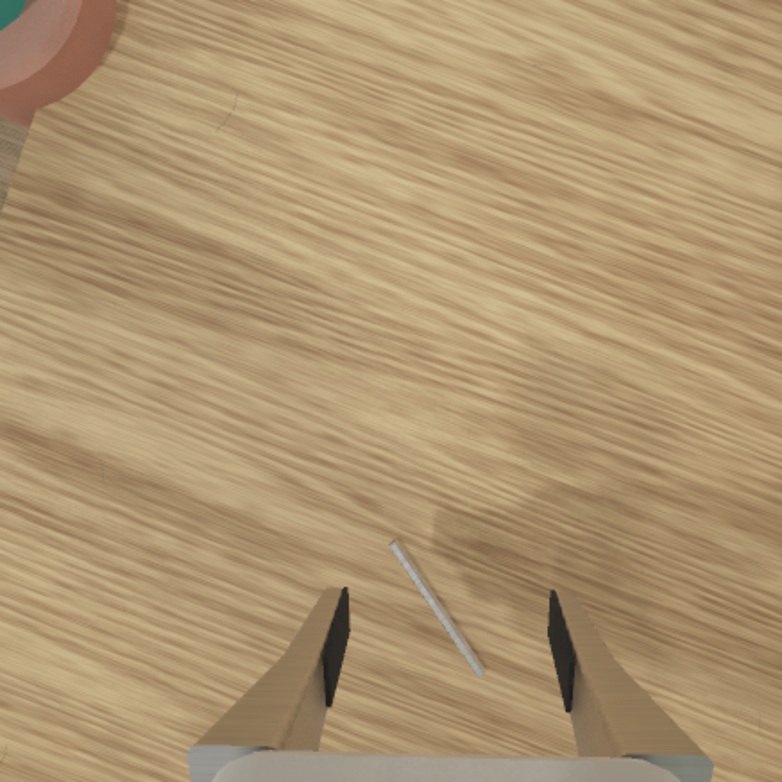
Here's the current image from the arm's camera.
Seen from the gripper's frame, the fingertips reach the spot at pixel (136, 442) by moving 5.3 inches to the left, 1.0 inches up and 2.5 inches forward.
The horizontal offset in the image from the tool tip to the driver bit @ (437, 607) is 0.2 inches to the left.
The off-center distance of the spot at pixel (491, 160) from the gripper centerline is 0.7 inches to the right.
